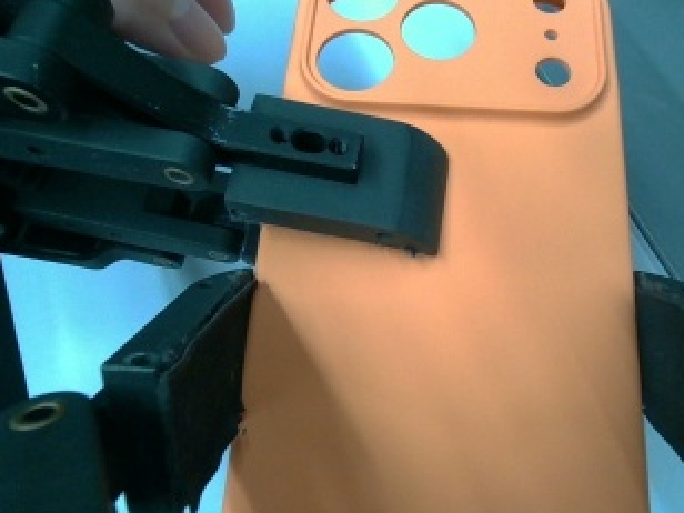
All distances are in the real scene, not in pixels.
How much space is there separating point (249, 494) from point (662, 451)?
135 millimetres

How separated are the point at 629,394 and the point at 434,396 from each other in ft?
0.11

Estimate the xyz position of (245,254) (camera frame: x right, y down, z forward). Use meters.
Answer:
(-0.022, 0.000, 0.114)

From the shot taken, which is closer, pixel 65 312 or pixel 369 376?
pixel 369 376

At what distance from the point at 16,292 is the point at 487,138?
205 millimetres

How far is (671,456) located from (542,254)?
4.30 inches

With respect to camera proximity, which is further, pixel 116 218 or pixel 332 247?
pixel 116 218

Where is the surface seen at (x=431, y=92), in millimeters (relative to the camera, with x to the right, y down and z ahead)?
(18, -32, 94)

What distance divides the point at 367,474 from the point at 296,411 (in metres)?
0.01

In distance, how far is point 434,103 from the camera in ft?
0.30

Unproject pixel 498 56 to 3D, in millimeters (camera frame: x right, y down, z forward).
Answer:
(31, -40, 94)

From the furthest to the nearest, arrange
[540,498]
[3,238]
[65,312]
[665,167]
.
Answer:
[65,312]
[665,167]
[3,238]
[540,498]

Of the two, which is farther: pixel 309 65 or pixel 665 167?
pixel 665 167

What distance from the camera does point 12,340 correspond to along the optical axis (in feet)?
0.69

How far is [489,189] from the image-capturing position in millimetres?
88

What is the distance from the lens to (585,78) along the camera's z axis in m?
0.09

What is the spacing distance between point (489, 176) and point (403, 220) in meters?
0.02

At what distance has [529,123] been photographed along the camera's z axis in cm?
9.0

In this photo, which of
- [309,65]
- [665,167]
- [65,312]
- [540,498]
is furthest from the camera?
[65,312]

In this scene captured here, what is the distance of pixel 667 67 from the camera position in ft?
0.58

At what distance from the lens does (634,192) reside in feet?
0.54

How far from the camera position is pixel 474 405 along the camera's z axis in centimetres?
7.9

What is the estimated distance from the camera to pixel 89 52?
6.9 centimetres
